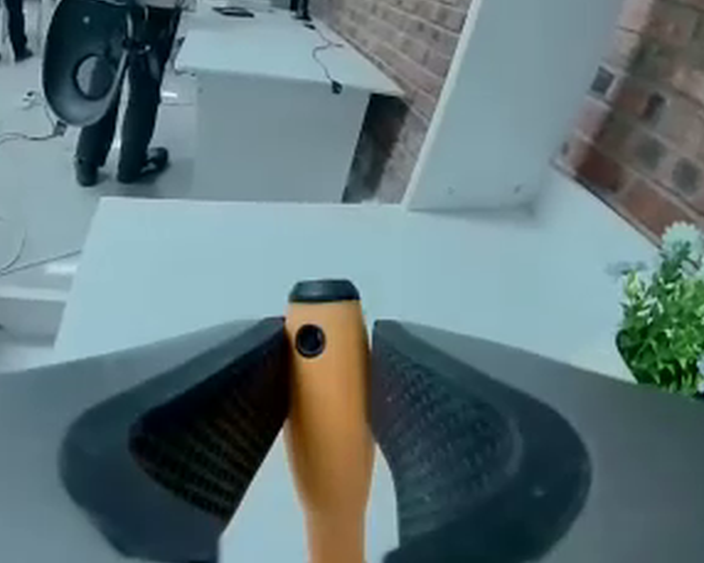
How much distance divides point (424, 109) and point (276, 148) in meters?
0.414

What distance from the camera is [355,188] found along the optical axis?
1329mm

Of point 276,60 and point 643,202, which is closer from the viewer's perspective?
point 643,202

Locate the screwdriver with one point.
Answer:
(328,443)

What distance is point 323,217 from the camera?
0.425m

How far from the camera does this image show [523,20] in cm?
31.3

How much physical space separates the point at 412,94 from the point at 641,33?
0.635m

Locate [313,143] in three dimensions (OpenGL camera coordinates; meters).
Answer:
(-0.105, 0.371, -0.965)

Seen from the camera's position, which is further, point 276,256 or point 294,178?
point 294,178

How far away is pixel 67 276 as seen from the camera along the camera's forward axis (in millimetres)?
1110

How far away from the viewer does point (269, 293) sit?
333 millimetres

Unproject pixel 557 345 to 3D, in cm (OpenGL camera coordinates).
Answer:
(20.2, -7.3, -36.6)

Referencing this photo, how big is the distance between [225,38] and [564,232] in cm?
105.9

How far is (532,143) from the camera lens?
0.461m

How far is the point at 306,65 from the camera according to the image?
0.898 meters

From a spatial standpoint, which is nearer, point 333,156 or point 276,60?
point 276,60

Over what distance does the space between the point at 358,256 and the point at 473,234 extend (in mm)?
172

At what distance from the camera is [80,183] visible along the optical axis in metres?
1.379
